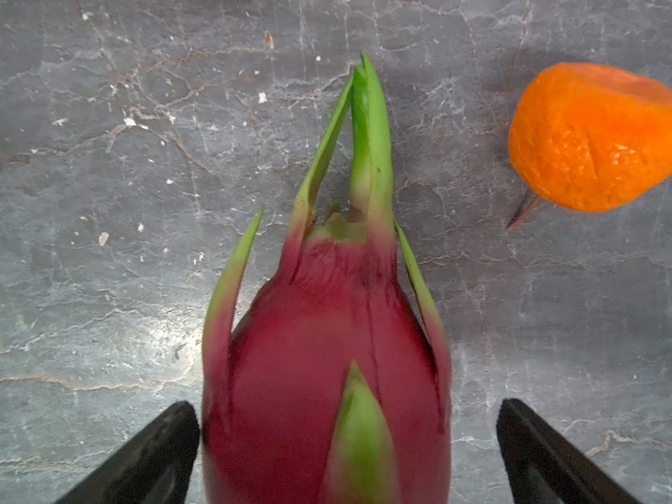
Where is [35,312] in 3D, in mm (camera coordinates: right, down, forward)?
(-150, 28, 165)

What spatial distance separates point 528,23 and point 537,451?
17.0 cm

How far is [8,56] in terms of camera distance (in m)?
0.153

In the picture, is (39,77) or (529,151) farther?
(39,77)

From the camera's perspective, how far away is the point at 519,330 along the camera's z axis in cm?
16.1

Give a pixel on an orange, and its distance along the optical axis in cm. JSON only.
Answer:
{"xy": [599, 138], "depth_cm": 10.3}

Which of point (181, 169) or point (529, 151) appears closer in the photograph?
point (529, 151)

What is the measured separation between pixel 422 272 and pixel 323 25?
0.398ft

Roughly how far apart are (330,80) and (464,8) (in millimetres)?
71

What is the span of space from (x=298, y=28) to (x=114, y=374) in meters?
0.185

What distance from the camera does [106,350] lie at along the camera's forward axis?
167 mm

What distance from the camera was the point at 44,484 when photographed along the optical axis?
175 mm

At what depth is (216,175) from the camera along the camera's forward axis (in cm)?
15.6

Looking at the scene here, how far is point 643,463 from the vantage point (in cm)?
16.8

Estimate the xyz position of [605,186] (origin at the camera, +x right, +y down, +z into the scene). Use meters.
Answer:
(0.097, -0.022, 0.109)

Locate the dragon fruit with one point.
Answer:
[325,363]

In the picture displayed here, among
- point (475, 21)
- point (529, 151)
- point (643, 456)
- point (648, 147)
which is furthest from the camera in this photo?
point (643, 456)

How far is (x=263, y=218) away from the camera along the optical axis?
0.516ft

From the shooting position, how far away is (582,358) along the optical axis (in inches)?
6.38
